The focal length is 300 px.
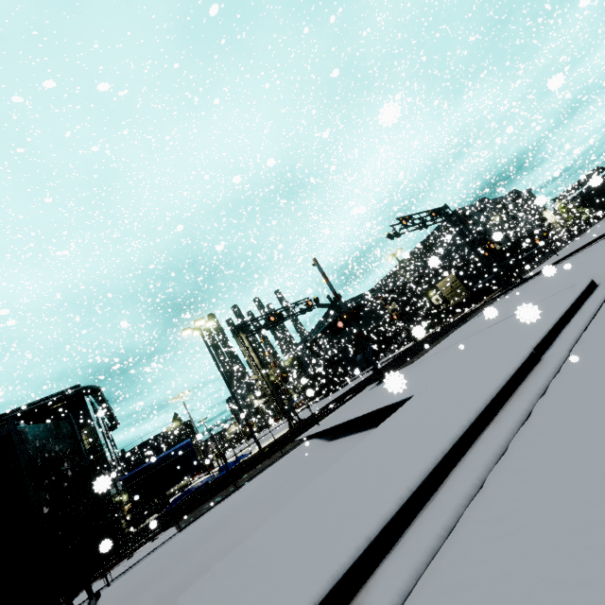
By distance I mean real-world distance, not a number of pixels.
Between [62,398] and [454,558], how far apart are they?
3770 centimetres

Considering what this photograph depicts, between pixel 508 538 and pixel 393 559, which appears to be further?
pixel 393 559

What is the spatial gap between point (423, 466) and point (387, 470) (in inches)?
30.2

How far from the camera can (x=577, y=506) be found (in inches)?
80.8

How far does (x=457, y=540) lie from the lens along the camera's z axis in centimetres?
241

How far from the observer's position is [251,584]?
3.11m

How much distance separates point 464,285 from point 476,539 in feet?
115

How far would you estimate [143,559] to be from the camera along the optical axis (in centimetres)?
909

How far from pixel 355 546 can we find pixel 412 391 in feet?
18.8

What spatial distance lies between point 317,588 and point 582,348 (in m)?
4.87

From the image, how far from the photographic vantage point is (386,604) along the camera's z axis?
6.96 ft

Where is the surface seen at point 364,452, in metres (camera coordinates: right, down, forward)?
(1.06, 2.56, 5.17)

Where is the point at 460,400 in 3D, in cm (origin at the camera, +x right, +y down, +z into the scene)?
(246, 152, 471)

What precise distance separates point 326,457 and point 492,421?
6333 millimetres

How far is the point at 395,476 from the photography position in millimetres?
3500

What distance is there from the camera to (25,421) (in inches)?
1144

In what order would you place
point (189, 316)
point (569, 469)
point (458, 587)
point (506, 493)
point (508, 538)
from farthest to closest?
1. point (189, 316)
2. point (506, 493)
3. point (569, 469)
4. point (508, 538)
5. point (458, 587)

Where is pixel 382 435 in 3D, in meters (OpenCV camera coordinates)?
(1.47, 2.45, 5.57)

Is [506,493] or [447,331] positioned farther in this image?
[447,331]

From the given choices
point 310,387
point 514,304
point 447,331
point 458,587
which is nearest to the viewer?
point 458,587

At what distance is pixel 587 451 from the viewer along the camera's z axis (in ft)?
8.13

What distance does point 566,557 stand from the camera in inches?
69.5

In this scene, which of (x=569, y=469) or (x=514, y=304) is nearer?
(x=569, y=469)
